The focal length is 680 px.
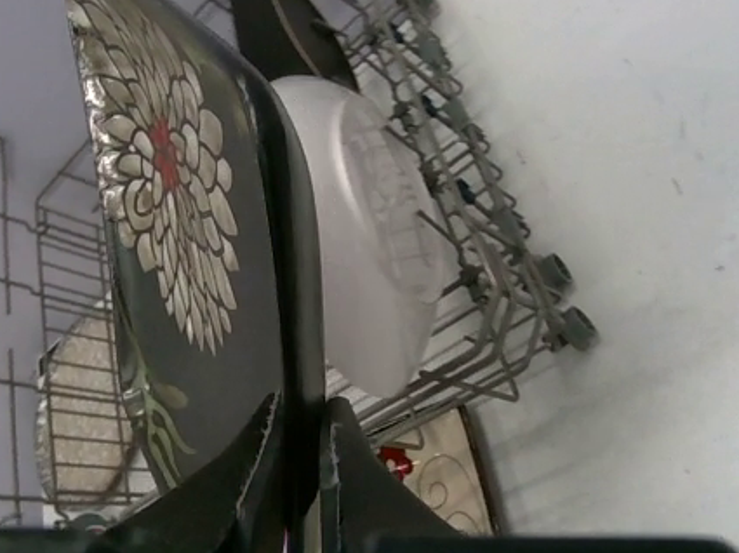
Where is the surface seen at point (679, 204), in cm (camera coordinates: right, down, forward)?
(21.7, -5.0, 49.2)

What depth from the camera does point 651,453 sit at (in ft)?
1.483

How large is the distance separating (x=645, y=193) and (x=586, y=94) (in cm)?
10.5

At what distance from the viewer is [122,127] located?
0.548ft

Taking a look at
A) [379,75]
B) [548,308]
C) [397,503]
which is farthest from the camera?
[379,75]

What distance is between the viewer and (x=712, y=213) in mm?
476

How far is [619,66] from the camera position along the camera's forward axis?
1.815ft

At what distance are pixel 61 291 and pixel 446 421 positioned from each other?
25.62 inches

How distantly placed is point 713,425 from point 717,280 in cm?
9.6

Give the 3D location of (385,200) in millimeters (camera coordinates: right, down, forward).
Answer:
(8, -42, 393)

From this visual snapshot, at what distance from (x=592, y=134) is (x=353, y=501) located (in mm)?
519

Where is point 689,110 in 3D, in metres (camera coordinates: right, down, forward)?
(0.228, -0.118, 0.507)

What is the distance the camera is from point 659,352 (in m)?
0.469

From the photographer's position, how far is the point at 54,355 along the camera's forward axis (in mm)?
999

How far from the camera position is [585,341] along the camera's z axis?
48.6 centimetres

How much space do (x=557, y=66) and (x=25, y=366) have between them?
0.923 metres

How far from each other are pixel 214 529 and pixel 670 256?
1.546 feet

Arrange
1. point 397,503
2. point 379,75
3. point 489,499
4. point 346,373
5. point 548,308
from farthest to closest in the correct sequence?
point 379,75, point 489,499, point 548,308, point 346,373, point 397,503

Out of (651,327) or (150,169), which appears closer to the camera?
(150,169)

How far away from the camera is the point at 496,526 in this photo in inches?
19.39

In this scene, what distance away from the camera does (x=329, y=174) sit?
0.344 m

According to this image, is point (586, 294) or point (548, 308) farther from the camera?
point (586, 294)

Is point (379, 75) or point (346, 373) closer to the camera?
point (346, 373)
